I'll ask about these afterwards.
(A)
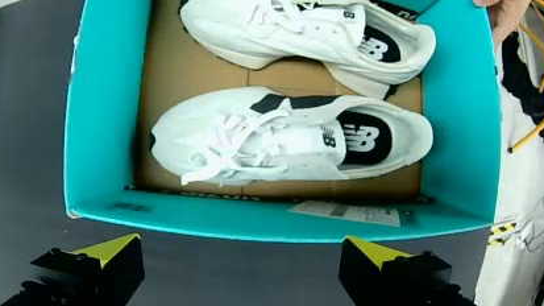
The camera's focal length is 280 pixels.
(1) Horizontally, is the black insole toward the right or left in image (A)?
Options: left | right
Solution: right
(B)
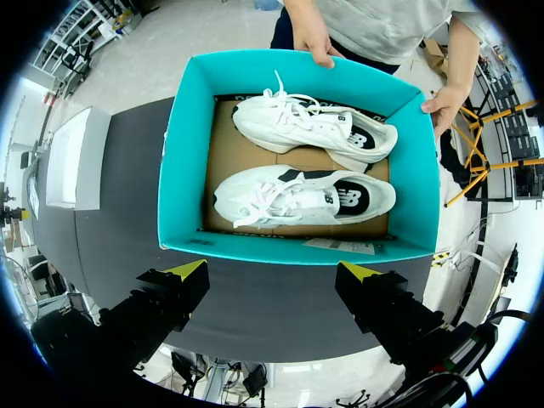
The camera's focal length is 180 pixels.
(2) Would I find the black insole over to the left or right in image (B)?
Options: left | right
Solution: right
